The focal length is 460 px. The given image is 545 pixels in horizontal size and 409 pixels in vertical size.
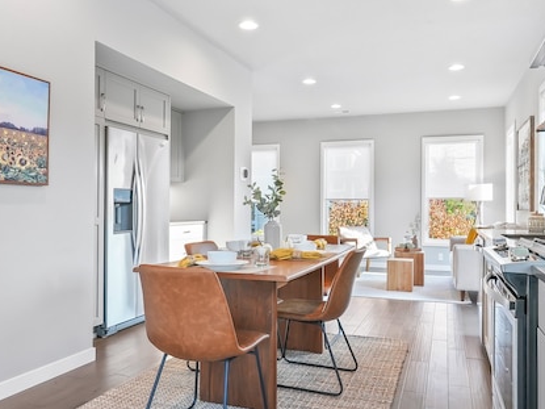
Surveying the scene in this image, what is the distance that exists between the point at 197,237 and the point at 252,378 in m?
2.91

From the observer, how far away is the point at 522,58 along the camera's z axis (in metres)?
5.09

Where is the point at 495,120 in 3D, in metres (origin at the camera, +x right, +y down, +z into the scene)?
(3.71, -1.39, 7.58)

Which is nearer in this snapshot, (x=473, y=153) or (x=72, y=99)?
(x=72, y=99)

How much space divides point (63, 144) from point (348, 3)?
2497 millimetres

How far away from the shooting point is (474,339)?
373 centimetres

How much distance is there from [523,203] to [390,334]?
293 centimetres

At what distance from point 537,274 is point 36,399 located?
2.61 metres

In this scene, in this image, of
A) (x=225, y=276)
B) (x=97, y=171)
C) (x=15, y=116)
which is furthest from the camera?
(x=97, y=171)

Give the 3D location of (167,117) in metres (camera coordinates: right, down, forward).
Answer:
(-1.08, -0.89, 4.76)

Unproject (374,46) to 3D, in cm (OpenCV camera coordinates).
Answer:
(108, -165, 482)

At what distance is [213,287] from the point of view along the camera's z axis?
1861 mm

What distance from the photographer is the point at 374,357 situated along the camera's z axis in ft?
10.8

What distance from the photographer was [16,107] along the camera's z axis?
105 inches

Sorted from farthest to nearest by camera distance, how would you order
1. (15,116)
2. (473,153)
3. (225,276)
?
(473,153), (15,116), (225,276)

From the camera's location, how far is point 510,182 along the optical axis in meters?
6.81

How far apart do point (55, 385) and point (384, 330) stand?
263 cm

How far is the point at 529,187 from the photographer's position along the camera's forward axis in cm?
507

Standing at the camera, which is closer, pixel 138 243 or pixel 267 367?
pixel 267 367

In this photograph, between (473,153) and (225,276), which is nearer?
(225,276)

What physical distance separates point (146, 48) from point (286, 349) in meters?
2.67

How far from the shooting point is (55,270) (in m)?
2.95

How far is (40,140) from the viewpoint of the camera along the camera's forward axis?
9.21 ft
